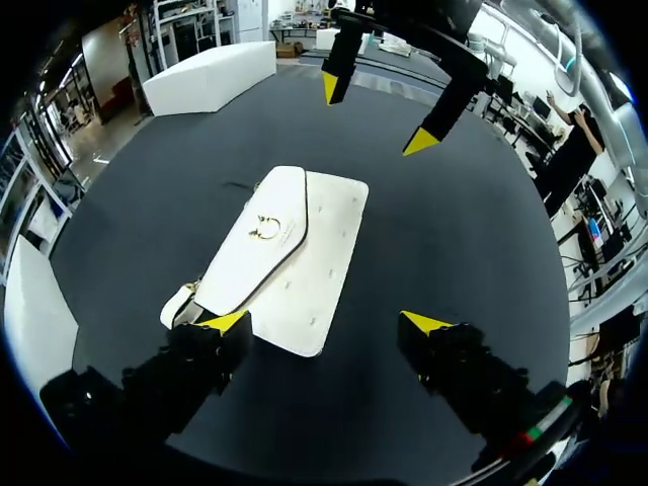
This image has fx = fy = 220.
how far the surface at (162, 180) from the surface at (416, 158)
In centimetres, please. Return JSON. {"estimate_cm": 51.4}
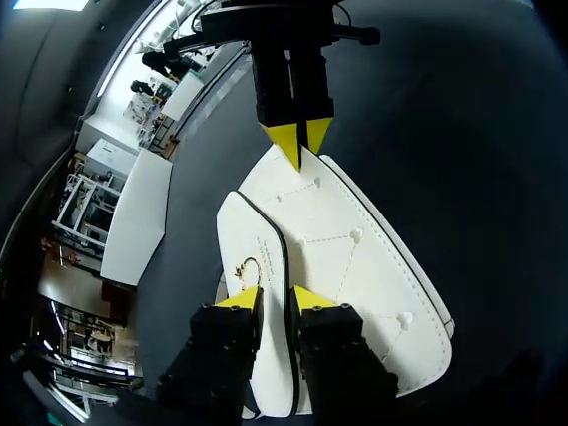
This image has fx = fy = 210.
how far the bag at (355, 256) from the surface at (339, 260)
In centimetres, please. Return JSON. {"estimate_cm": 1.0}
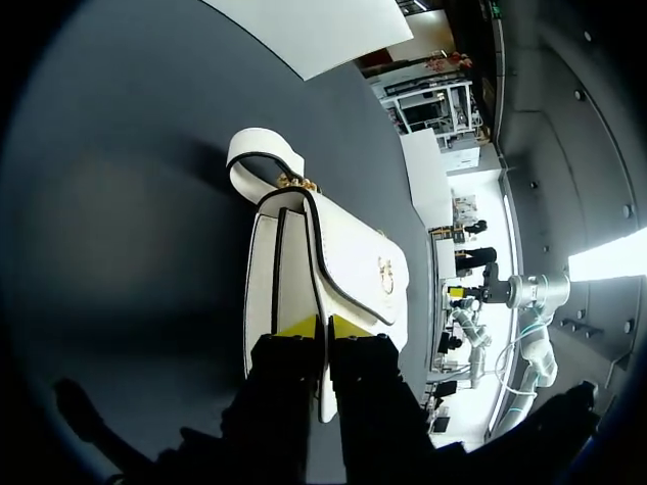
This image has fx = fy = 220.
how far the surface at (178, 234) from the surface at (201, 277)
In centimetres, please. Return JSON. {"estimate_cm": 2.8}
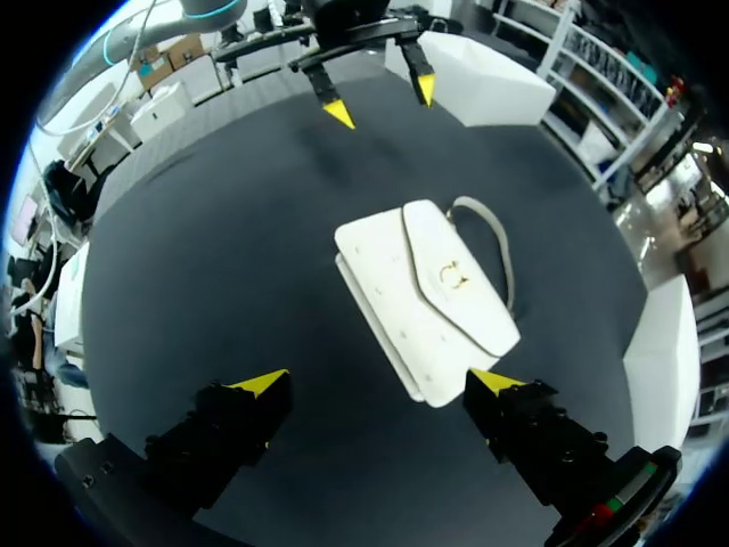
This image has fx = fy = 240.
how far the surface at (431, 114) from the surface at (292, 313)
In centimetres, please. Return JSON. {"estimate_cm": 47.6}
